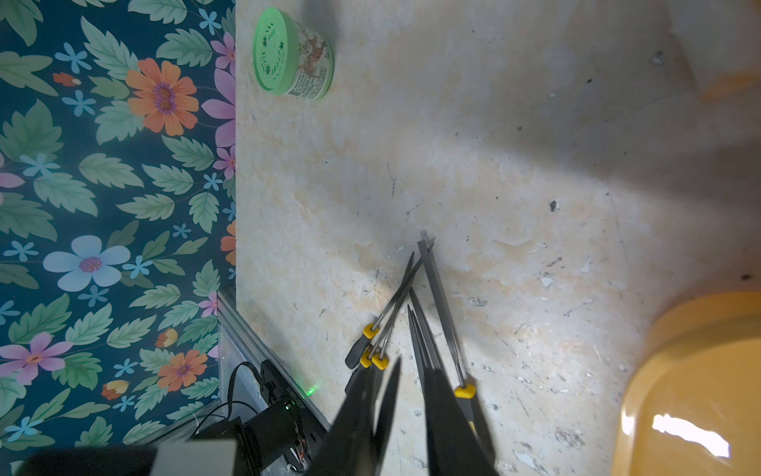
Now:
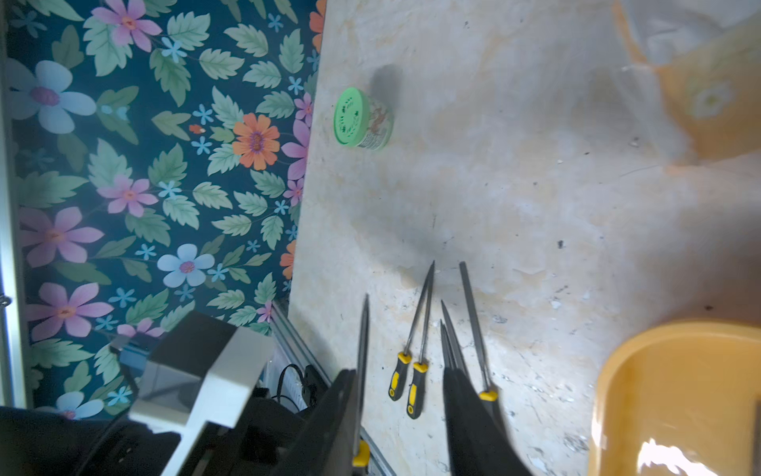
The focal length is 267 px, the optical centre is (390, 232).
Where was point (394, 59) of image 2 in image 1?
out of view
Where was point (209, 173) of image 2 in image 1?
[100, 141]
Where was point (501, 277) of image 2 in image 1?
[479, 251]
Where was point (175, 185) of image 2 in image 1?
[48, 159]
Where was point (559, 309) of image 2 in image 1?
[551, 287]
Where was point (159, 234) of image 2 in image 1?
[36, 226]
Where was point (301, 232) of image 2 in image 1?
[240, 210]
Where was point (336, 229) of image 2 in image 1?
[279, 204]
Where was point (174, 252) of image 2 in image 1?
[66, 248]
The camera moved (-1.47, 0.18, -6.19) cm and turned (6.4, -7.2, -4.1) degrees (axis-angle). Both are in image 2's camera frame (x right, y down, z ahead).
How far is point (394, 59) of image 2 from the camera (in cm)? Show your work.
Same point in image 1: out of view, so can't triangulate
Depth by eye ≈ 36.0 cm
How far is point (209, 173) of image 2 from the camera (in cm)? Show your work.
Same point in image 1: (100, 141)
Lens distortion: small
With the camera's turn undone = (100, 141) rotated by (-6.4, 7.2, 4.1) degrees = (177, 165)
Parallax in x = 177 - 209 = -32 px
Pixels from centre = 177 - 390 = -213 px
Depth = (focal length * move right - pixels from centre * move ahead) / parallax = (267 * (-1.47) - (-213) * (-6.19)) / (-32) = (-392.49 - 1318.47) / (-32) = -1710.96 / (-32) = 53.5 cm
